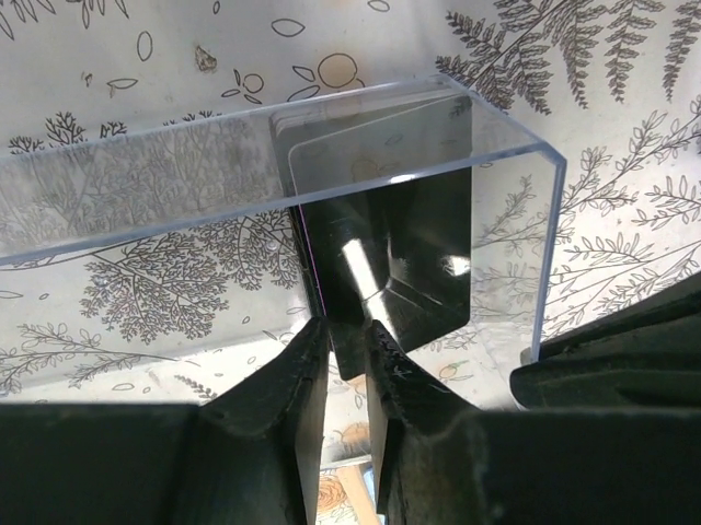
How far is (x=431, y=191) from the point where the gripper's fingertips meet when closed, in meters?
0.049

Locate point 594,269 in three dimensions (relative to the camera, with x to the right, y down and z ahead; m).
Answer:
(0.103, 0.003, 0.198)

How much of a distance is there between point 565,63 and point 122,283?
163 millimetres

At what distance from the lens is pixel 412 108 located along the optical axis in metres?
0.136

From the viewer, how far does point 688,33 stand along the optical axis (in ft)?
0.475

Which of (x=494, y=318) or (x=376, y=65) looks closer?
(x=376, y=65)

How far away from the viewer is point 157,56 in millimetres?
127

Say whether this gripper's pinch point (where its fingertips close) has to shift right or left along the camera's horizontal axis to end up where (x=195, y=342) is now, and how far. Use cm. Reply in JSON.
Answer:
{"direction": "left", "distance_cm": 6.0}

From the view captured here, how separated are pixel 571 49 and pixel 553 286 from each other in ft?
0.315

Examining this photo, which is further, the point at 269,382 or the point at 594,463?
the point at 269,382

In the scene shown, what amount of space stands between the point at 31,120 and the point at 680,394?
6.70 inches

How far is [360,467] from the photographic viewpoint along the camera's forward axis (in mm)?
256

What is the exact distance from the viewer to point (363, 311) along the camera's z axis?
5.91 inches

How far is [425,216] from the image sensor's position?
143 mm

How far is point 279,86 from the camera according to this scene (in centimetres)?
13.6

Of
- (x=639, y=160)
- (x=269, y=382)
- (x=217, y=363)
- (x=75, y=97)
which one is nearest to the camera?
(x=269, y=382)

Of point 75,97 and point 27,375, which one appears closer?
point 75,97

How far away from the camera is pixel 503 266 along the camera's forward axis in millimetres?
189

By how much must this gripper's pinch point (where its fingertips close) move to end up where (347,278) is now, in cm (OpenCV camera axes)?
(0.1, -1.5, -0.5)

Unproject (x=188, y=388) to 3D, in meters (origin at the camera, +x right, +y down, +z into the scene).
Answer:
(-0.070, 0.055, 0.203)

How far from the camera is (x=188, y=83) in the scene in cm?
13.2

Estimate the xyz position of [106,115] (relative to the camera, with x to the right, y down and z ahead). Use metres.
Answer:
(-0.069, -0.042, 0.134)

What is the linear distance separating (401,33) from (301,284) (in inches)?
3.62

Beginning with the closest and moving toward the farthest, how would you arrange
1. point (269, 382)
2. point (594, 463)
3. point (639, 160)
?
point (594, 463)
point (269, 382)
point (639, 160)

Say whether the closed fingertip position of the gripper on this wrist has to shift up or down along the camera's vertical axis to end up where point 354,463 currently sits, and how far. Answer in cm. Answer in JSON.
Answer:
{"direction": "down", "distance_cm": 8.7}
